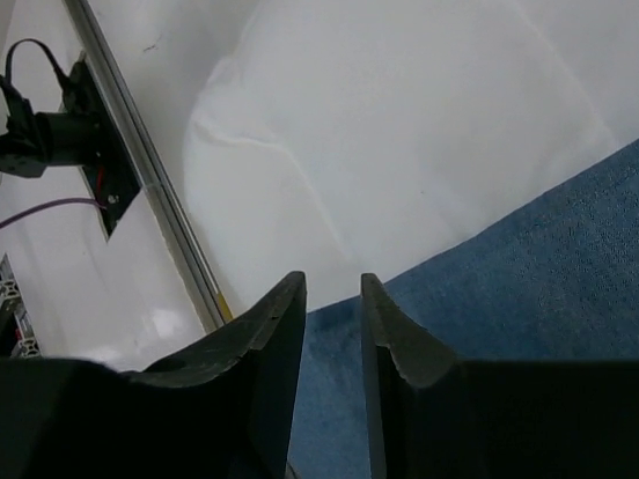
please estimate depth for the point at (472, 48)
17.1 cm

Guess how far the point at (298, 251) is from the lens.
24.7 cm

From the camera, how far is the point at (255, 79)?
26.1 cm

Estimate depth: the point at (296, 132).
24.2 cm

